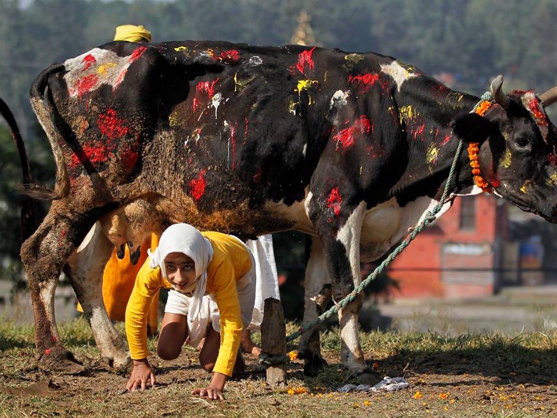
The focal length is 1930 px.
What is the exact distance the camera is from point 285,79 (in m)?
13.6

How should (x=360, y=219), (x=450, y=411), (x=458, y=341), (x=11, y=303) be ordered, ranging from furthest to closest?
(x=11, y=303), (x=458, y=341), (x=360, y=219), (x=450, y=411)

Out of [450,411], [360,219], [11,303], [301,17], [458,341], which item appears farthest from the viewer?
[301,17]

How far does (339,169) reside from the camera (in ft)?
42.5

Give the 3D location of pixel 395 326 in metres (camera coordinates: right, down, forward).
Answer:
(1.32, 1.33, 21.92)

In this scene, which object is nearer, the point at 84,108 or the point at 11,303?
the point at 84,108

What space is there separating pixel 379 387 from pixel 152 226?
2.62 m

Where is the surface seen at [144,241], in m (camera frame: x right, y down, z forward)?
(-1.00, 0.24, 14.43)

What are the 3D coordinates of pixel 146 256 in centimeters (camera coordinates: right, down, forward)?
(-108, 39, 1590)

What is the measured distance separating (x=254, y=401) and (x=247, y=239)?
354cm

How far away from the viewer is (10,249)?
42.6 metres

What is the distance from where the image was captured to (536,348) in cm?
1536

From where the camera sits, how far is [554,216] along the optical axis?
12.6m

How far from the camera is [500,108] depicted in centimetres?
1302

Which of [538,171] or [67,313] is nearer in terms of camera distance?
[538,171]

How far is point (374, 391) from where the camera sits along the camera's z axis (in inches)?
476

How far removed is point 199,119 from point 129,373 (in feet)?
6.05

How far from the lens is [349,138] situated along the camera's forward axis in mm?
13053

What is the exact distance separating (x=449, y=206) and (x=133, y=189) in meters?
2.25

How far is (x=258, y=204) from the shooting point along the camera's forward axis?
1338 centimetres

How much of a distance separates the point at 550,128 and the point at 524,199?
0.51 meters

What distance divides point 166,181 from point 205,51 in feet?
3.30

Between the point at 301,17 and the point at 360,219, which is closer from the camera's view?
the point at 360,219
